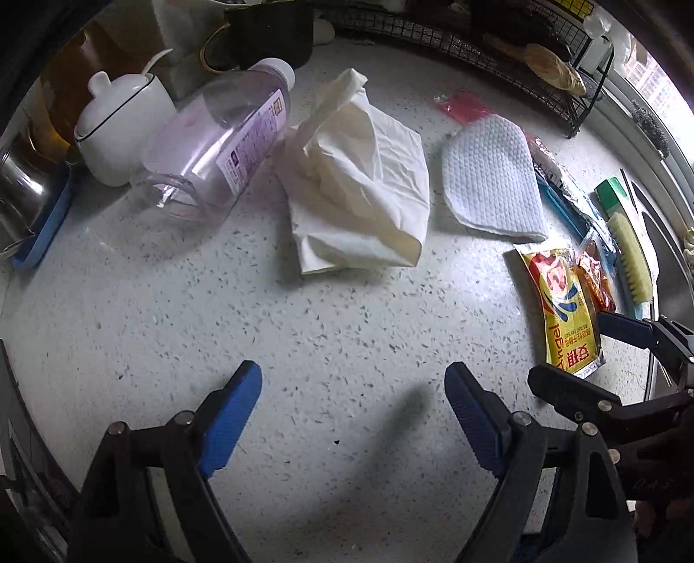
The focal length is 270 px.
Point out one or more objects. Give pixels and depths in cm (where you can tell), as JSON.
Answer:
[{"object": "crumpled tissue", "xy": [360, 182], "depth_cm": 10.9}, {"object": "white lidded jar", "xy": [122, 121]}, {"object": "folded paper towel", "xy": [490, 173], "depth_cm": 14.0}, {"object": "black wire rack", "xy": [463, 59]}, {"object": "empty clear bottle", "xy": [217, 139]}]

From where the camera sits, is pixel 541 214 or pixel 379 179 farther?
pixel 541 214

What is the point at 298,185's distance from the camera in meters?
0.127

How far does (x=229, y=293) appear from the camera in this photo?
0.395 feet

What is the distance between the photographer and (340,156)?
10.8 cm

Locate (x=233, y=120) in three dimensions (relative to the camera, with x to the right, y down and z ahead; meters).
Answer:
(-0.061, -0.088, 0.107)

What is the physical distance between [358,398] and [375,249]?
0.066m

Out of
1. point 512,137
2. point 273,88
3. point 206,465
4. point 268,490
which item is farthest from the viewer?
point 512,137

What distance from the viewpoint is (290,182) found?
0.131 metres

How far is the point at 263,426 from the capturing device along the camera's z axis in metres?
0.104

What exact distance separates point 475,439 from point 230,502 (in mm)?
116

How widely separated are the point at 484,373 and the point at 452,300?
41 mm

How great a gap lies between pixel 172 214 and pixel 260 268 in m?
0.075

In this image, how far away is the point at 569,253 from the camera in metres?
0.144

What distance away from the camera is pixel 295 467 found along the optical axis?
99mm

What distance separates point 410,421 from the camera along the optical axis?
10.9cm

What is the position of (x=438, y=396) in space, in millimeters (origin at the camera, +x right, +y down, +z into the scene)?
(41, 50, 113)

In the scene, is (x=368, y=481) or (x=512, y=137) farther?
(x=512, y=137)
